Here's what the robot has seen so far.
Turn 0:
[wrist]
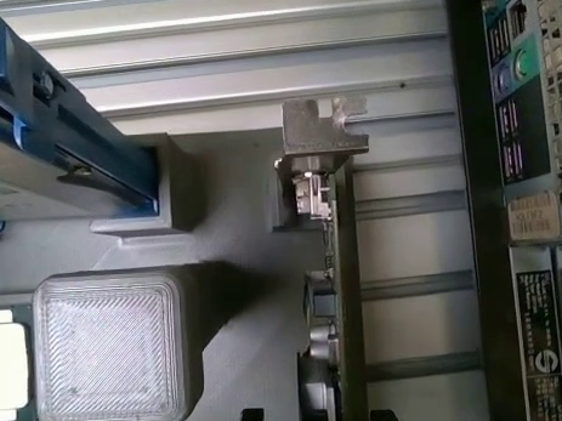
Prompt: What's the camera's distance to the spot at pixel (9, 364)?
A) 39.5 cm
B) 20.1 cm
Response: B

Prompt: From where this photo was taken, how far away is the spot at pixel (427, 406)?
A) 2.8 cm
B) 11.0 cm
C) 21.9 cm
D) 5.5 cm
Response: C

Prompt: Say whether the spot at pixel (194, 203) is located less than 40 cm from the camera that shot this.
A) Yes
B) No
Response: A

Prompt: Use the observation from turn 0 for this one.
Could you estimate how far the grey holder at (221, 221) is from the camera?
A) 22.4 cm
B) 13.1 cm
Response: A

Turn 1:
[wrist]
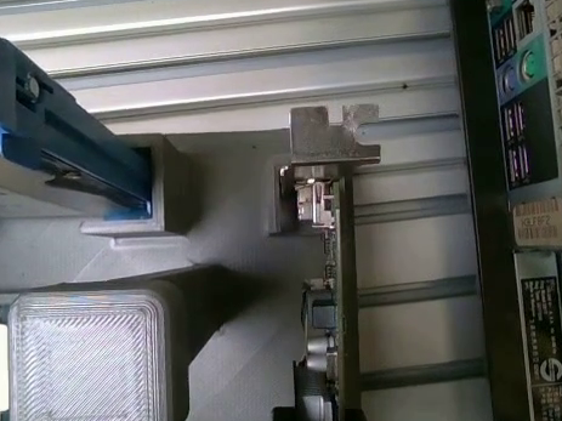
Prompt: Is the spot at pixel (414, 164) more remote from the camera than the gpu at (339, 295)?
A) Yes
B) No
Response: A

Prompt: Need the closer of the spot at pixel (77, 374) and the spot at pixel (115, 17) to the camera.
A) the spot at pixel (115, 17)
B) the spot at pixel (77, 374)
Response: B

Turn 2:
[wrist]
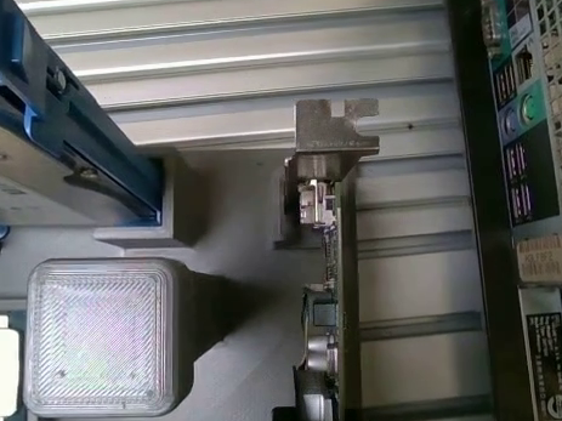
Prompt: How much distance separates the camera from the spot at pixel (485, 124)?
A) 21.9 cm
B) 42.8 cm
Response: A

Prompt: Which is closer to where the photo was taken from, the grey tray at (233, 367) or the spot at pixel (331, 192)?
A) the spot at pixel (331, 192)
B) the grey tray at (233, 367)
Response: A

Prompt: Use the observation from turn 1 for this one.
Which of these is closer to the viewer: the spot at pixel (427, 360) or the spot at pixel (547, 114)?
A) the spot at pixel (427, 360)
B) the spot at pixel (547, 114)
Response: B

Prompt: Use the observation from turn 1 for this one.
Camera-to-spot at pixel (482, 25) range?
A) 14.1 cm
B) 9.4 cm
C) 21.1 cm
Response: C

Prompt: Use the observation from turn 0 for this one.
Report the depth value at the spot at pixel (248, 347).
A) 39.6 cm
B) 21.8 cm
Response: B

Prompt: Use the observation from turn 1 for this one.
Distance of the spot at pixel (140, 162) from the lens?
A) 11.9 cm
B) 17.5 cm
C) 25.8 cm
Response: B

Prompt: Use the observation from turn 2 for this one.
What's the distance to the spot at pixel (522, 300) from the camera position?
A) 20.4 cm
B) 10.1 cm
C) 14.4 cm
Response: A

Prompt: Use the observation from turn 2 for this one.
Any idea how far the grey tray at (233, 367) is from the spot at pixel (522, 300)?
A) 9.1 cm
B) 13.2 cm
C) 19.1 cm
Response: B

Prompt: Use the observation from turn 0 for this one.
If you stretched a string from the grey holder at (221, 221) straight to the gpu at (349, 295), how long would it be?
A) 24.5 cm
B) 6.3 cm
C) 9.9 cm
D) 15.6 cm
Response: C

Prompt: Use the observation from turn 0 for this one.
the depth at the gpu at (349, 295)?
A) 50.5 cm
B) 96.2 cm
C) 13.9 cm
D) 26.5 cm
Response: C

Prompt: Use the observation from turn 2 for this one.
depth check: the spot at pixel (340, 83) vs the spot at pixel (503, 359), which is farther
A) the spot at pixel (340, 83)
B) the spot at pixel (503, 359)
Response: A

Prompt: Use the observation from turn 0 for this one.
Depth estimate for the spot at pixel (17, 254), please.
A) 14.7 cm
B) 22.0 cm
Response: B

